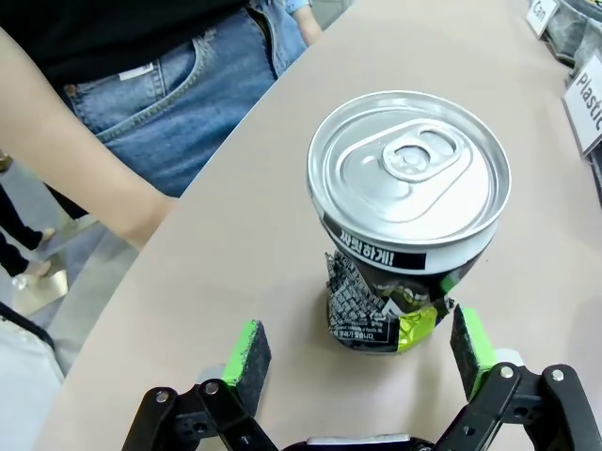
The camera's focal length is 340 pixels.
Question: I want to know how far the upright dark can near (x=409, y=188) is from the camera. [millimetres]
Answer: 81

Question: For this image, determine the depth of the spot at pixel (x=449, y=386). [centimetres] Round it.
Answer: 16

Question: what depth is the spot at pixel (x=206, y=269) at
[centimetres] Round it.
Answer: 22

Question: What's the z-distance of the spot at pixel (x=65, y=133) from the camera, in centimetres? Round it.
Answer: 25

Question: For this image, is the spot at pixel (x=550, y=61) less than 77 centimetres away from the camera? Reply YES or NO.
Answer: YES.

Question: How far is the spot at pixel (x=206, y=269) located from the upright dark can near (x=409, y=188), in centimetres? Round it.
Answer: 17

